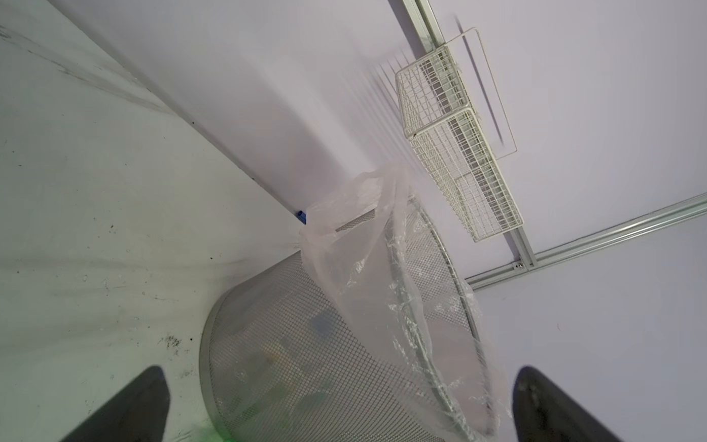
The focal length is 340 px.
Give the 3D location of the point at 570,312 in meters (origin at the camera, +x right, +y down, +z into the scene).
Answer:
(0.536, 0.209, 0.883)

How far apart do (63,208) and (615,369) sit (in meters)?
1.025

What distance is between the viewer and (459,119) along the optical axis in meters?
0.591

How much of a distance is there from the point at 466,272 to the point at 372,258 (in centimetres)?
78.6

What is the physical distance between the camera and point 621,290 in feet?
2.776

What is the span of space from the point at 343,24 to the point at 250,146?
0.270 m

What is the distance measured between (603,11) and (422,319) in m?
0.511

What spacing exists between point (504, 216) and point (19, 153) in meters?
0.822

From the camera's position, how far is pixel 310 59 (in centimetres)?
51.2

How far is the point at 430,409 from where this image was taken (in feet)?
0.957

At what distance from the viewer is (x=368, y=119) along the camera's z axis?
1.978ft

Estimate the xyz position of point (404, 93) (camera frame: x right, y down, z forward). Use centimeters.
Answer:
(8.1, -19.4, 53.9)

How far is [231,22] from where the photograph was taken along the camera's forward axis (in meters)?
0.464

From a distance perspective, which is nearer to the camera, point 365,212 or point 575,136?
point 365,212

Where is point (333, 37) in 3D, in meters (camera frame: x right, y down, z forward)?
(-0.030, -0.256, 0.489)

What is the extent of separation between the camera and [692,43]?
1.746 ft

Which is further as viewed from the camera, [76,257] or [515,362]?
[515,362]

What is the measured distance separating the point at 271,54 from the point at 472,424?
517 millimetres

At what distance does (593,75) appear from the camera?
0.562 m

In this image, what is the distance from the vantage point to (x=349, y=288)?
28.9 centimetres

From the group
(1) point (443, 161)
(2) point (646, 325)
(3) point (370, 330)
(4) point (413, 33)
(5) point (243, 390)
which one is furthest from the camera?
(2) point (646, 325)

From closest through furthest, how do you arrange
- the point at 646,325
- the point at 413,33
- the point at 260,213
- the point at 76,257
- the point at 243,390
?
1. the point at 76,257
2. the point at 243,390
3. the point at 413,33
4. the point at 260,213
5. the point at 646,325

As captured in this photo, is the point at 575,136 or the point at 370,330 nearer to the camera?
the point at 370,330
